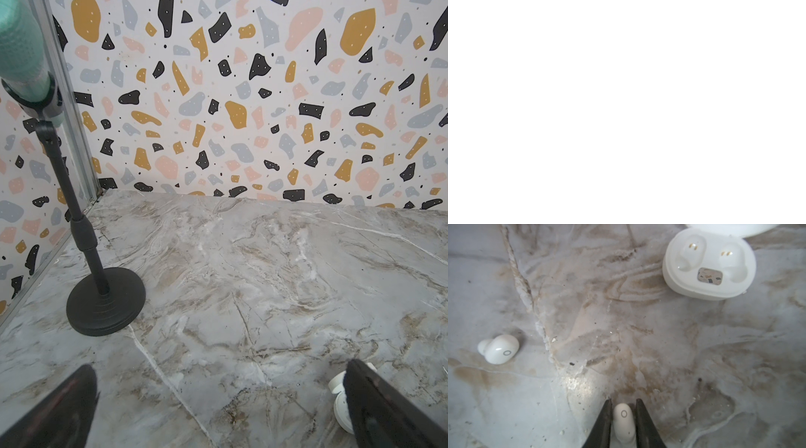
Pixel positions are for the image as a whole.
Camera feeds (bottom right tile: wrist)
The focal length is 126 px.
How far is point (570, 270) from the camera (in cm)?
10.1
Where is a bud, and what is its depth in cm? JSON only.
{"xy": [623, 417], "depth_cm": 8.8}
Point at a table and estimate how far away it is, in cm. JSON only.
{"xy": [641, 321], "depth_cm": 9.9}
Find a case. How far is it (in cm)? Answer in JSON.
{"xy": [707, 264], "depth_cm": 8.4}
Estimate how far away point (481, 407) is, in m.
0.099
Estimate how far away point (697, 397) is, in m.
0.098
